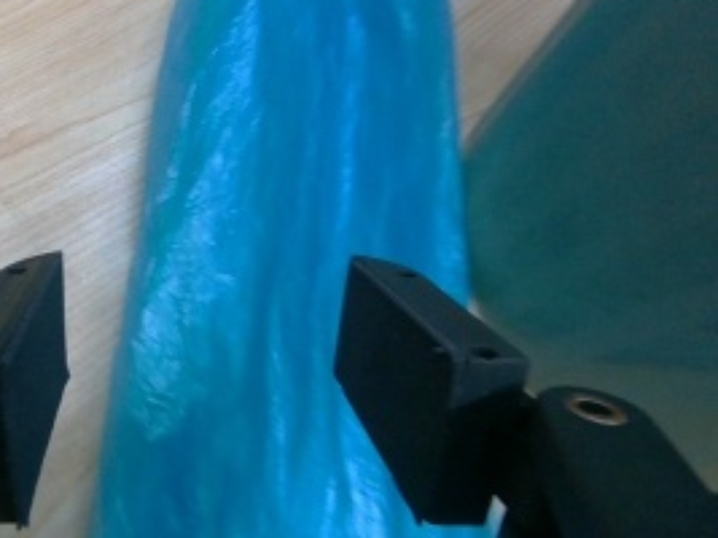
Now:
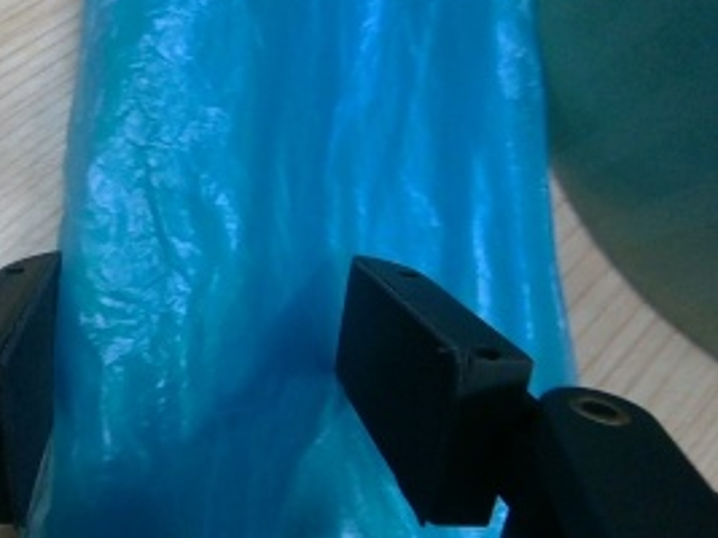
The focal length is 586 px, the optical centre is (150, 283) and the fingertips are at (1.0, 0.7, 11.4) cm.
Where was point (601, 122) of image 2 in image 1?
[507, 281]
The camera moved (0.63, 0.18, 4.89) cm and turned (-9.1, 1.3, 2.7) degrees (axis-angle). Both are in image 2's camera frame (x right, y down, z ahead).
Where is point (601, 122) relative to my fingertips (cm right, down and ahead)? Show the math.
In image 1: (507, 281)
Lens distortion: small
With the camera's turn undone = (507, 281) rotated by (9.1, -1.3, -2.7) degrees = (492, 171)
Disparity in x = 492 - 601 = -109 px
Pixels from centre = 492 - 150 = 342 px
Depth = (focal length * move right - pixels from centre * move ahead) / disparity = (586 * 0.63 - 342 * 4.89) / (-109) = (369.18 - 1672.38) / (-109) = -1303.2 / (-109) = 12.0 cm
Right of the camera = (x - centre x) * depth / focal length = (601 - 150) * 12.0 / 586 = 9.2 cm
Down from the camera = (y - centre y) * depth / focal length = (122 - 283) * 12.0 / 586 = -3.3 cm
From the fingertips = (right, down, depth) - fingertips = (9.2, -3.3, 12.0) - (1.0, 0.7, 11.4) = (8.2, -4.0, 0.6) cm
If I closed now, would that point be between the fingertips? no
